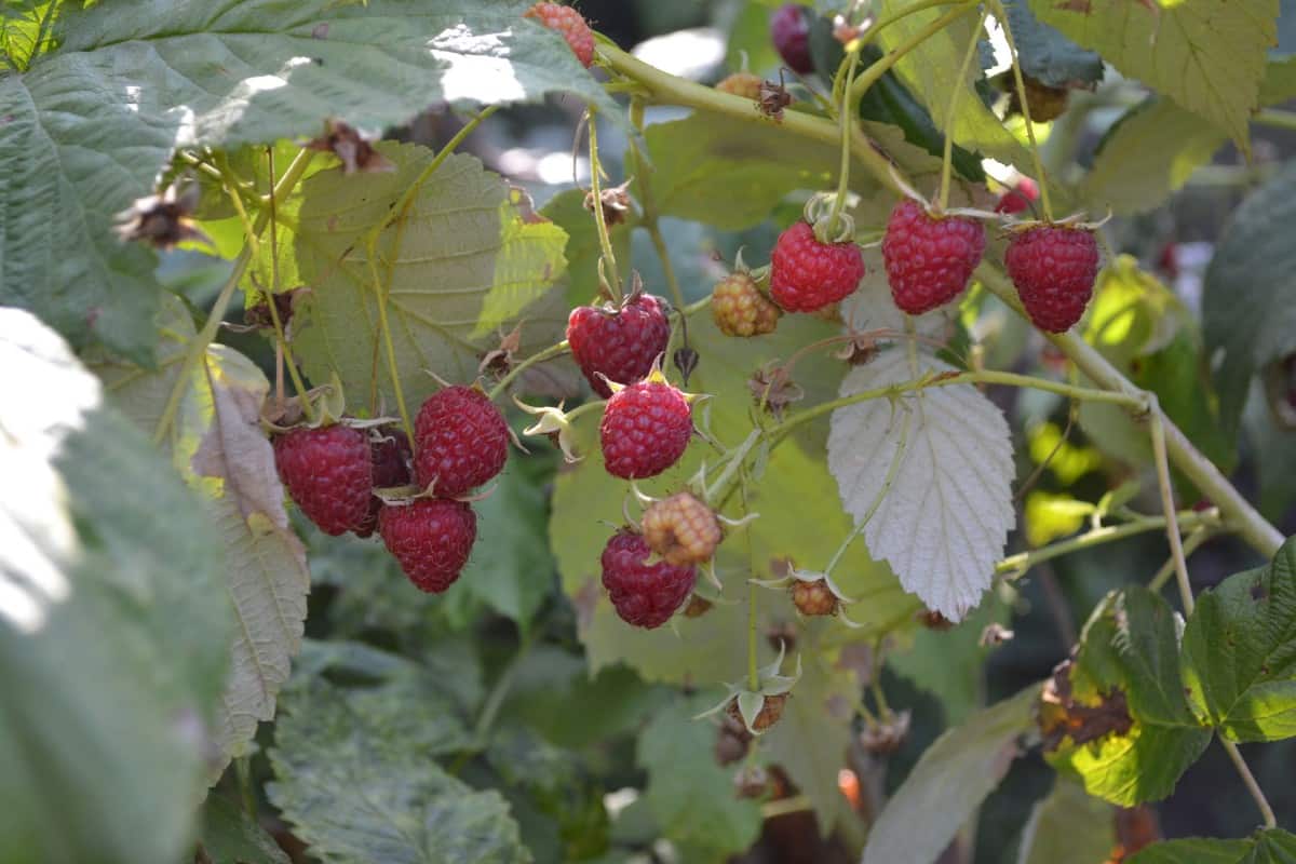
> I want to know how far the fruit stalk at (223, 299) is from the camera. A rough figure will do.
About 38 centimetres
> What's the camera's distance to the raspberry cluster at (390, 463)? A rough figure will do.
About 39 centimetres
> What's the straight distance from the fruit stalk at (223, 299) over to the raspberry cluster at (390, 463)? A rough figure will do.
About 5 centimetres
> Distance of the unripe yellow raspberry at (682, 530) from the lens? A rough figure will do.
About 37 centimetres
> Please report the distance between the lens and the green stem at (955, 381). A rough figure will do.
About 41 centimetres
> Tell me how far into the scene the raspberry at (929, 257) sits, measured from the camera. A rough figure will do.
About 38 centimetres
